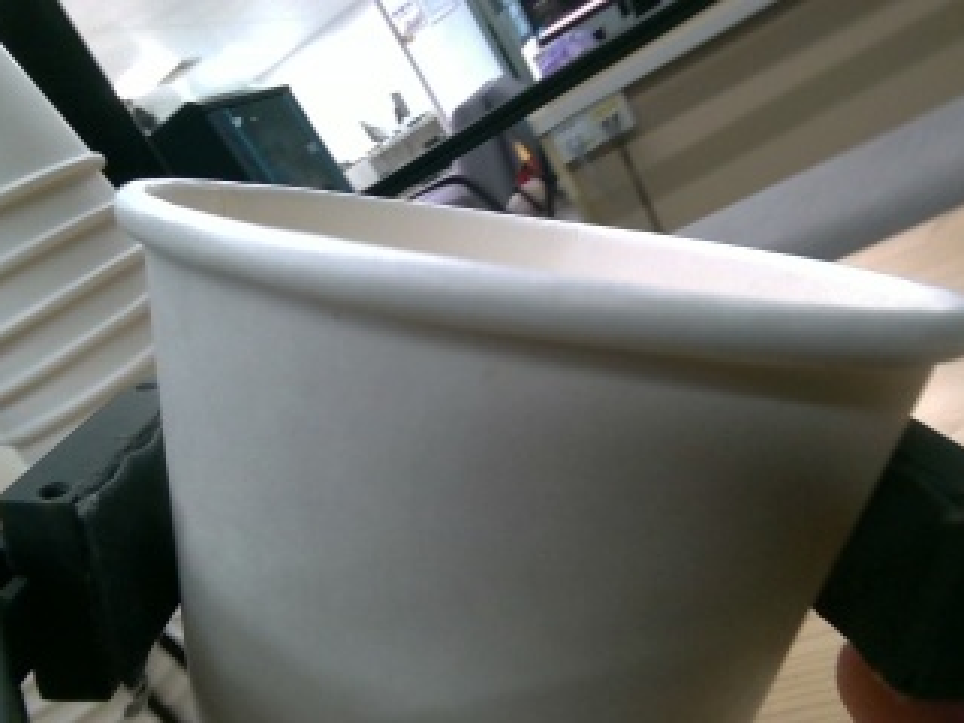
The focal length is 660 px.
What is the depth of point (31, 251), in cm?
19.4
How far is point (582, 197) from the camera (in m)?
1.536
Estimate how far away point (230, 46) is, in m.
4.360
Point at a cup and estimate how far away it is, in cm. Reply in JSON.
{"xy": [537, 426], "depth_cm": 4.7}
